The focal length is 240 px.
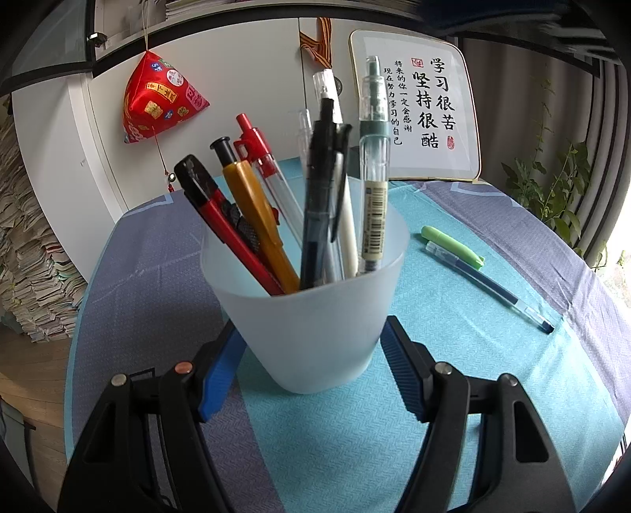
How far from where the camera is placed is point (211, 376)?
7.1 cm

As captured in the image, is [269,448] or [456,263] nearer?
[269,448]

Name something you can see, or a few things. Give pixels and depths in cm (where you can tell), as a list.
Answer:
- cup (308, 315): 7.0 cm
- leafy plant (552, 185)
- table (473, 355): 12.8 cm
- black pen (319, 205): 8.7 cm

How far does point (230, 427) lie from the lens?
107mm

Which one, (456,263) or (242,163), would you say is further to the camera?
(456,263)

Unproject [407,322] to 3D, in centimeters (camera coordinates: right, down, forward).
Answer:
(6.2, 4.4, 15.4)

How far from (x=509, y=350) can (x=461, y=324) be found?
0.05 m

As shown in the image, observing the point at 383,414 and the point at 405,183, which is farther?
the point at 405,183

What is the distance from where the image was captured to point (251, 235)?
0.311 feet

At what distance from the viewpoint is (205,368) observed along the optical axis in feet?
0.24

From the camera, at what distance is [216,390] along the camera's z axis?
0.07 metres

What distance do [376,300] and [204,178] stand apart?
74 millimetres

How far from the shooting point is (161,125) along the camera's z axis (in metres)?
0.35

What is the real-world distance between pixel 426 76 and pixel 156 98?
1.437ft

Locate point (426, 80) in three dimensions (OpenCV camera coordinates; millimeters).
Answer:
(160, -260, 256)

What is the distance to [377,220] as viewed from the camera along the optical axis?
8.5 cm

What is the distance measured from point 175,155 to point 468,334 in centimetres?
62.4

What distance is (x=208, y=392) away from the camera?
0.217 ft
